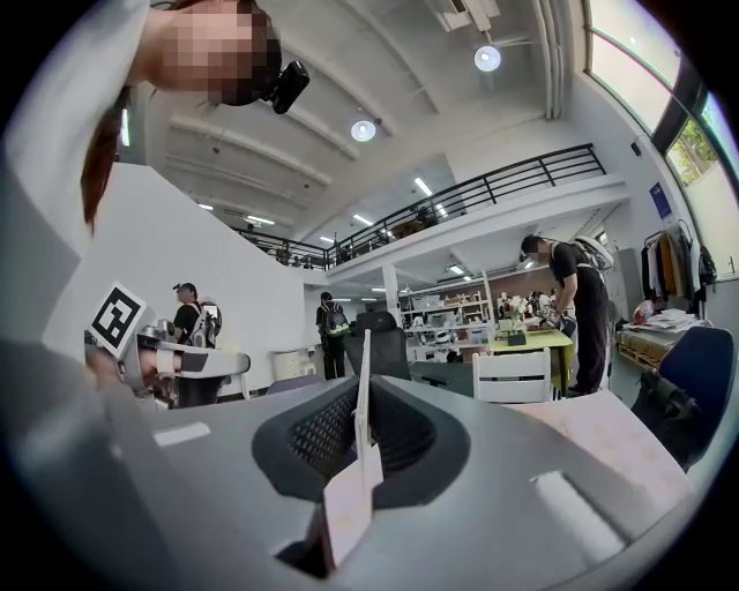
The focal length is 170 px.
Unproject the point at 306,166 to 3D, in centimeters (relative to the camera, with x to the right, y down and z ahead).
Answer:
(-211.8, -418.6, 491.5)

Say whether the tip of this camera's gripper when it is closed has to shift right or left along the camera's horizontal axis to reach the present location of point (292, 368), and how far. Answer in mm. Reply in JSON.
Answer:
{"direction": "left", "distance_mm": 1174}

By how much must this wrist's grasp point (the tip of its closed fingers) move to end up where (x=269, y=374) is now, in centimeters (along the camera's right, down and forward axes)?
(-159.5, 128.8, 229.4)

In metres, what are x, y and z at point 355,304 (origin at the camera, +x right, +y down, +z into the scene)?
(-0.675, 0.608, 8.001)

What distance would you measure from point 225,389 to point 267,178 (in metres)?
6.388

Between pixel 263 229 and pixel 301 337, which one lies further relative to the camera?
pixel 263 229

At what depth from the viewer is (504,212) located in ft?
8.181

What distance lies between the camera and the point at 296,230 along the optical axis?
7.392 meters

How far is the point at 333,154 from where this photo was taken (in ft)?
15.450

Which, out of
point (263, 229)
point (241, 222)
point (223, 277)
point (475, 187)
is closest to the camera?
point (223, 277)

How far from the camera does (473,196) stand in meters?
3.091

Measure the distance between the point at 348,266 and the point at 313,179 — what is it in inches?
142.63

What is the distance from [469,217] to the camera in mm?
2867

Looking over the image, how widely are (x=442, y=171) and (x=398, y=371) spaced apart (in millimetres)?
5881

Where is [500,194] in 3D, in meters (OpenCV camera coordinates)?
(2.597, -1.919, 2.691)

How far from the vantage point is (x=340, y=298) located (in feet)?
24.283

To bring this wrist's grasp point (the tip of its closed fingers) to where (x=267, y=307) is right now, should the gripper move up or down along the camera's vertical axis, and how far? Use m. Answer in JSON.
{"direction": "down", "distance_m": 0.227}

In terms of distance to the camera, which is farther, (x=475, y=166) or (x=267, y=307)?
(x=475, y=166)

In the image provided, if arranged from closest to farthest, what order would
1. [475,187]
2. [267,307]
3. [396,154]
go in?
[267,307], [475,187], [396,154]

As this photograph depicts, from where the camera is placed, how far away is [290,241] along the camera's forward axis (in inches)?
185.40

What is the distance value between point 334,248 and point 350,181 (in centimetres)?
236.9

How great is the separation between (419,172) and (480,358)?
5.884 m

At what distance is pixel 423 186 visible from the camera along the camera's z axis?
17.735 feet

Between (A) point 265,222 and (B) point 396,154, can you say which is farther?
(A) point 265,222

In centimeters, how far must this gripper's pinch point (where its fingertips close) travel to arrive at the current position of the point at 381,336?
126.3

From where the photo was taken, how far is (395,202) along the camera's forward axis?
20.686 feet

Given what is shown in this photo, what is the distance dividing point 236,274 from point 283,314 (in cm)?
105.1
